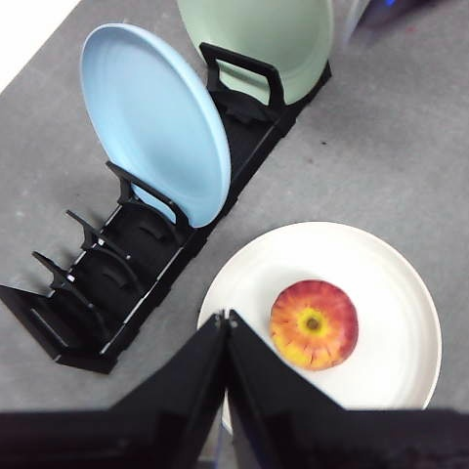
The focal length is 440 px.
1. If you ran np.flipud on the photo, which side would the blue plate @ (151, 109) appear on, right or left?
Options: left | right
left
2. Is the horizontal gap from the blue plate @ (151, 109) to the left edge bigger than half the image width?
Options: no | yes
no
